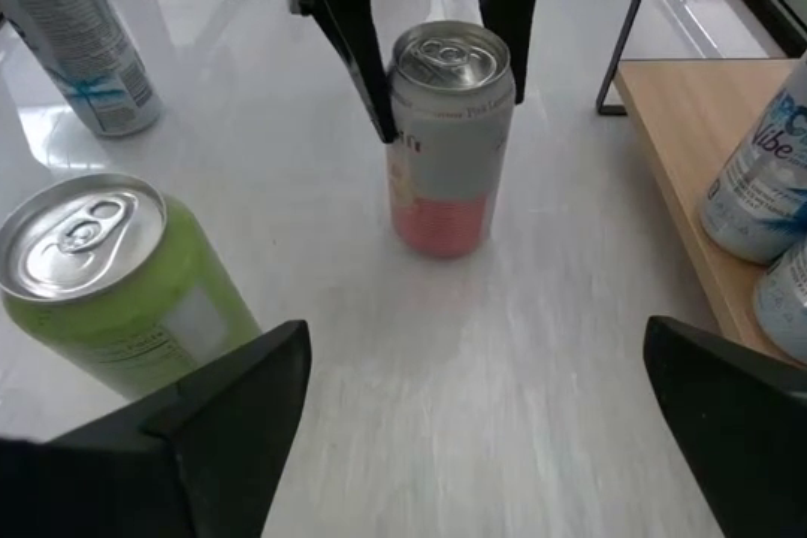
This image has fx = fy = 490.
You point straight at the tall can at (72, 35) after moving 23.5 cm left and 8.7 cm up.
Of the two candidates, the silver lid at (79, 236) and the Sanzo can at (120, 292), the one nearest the TCP is the Sanzo can.
